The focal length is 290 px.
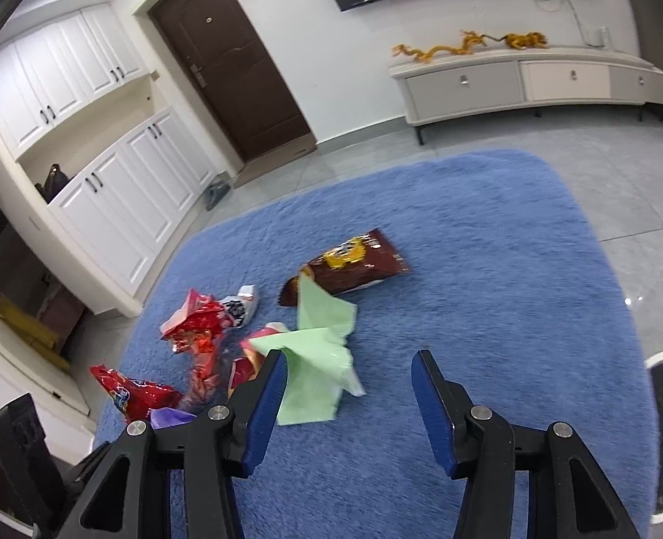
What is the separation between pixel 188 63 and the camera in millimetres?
1856

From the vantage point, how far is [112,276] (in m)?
1.428

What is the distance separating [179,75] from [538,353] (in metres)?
2.876

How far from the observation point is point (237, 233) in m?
0.409

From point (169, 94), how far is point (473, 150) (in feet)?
7.910

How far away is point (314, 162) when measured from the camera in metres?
1.803

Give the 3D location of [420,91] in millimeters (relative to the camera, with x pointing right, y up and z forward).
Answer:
(405, 854, 1143)

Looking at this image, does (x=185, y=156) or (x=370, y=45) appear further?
(x=185, y=156)

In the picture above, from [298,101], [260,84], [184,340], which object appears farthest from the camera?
[260,84]

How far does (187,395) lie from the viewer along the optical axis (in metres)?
0.202

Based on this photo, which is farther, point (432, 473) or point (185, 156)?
point (185, 156)

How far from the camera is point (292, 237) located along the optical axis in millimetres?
330

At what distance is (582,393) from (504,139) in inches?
55.14

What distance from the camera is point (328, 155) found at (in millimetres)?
1775

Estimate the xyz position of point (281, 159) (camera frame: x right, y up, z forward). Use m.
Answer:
(-0.395, 0.859, 2.130)

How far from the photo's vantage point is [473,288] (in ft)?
0.608

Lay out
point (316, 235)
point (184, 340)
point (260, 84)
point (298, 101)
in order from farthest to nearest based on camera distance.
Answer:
point (260, 84)
point (298, 101)
point (316, 235)
point (184, 340)

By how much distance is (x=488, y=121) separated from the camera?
4.185 ft

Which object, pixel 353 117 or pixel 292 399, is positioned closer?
pixel 292 399

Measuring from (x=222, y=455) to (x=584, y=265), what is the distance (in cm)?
23.4

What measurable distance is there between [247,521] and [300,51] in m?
1.843

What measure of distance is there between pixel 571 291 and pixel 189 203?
2454 millimetres

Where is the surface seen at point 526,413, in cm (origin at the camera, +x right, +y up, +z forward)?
(10.5, -7.8, 11.6)
